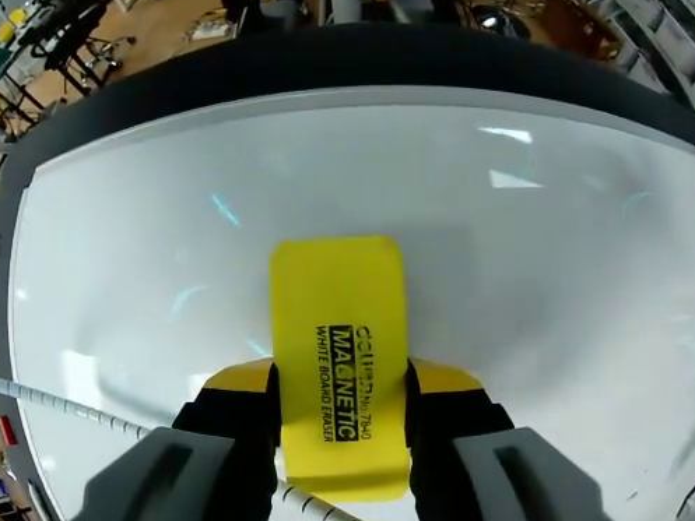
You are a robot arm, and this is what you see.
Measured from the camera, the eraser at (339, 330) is 9 centimeters away.
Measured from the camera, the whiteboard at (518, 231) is 13 centimeters away.
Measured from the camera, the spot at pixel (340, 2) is 62 centimeters away.
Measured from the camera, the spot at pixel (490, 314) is 13 centimeters away.
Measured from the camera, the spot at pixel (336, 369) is 9 centimeters away.
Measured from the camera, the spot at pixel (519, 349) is 12 centimeters away.
